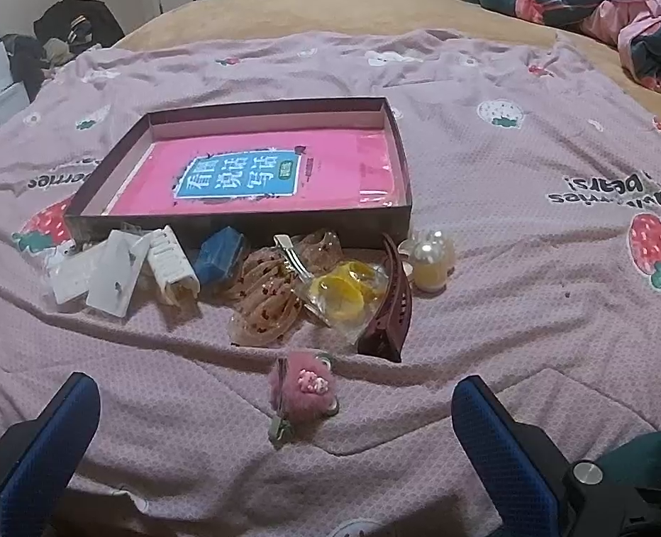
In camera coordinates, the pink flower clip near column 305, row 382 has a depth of 227 mm.
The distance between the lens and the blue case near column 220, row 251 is 307 mm.
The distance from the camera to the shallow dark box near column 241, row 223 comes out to 329 mm.
